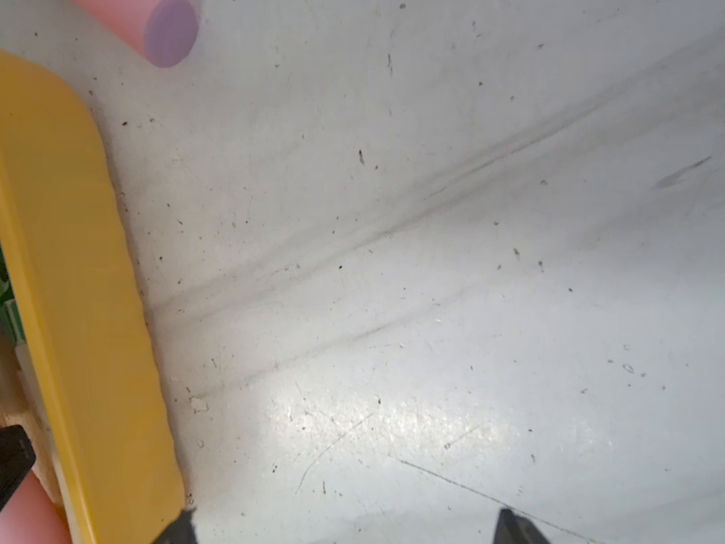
Looking through the camera, the spot at [473, 135] is about 161 mm away.
The spot at [530, 380] lies at roughly 170 mm from the camera.
Looking at the spot at [554, 326] and the spot at [245, 513], the camera sits closer to the spot at [554, 326].
The distance from the camera to the spot at [552, 411] is 170 mm.
The spot at [159, 528] appears at a camera distance of 183 mm.
The spot at [469, 312] sits 171 mm from the camera.
